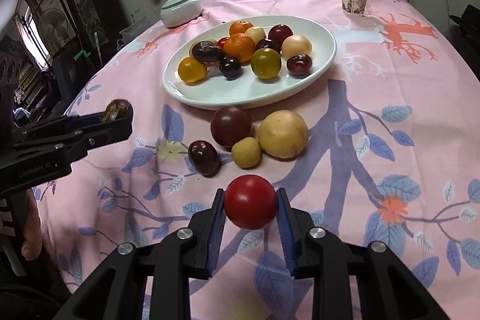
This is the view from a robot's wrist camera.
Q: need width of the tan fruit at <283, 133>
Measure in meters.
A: 0.044 meters
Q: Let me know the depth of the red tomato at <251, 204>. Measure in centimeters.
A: 9.8 centimeters
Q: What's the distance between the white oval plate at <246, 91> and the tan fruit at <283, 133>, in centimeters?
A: 10.1 centimeters
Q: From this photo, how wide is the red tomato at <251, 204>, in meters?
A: 0.028 meters
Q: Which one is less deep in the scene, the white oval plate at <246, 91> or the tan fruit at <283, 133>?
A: the tan fruit
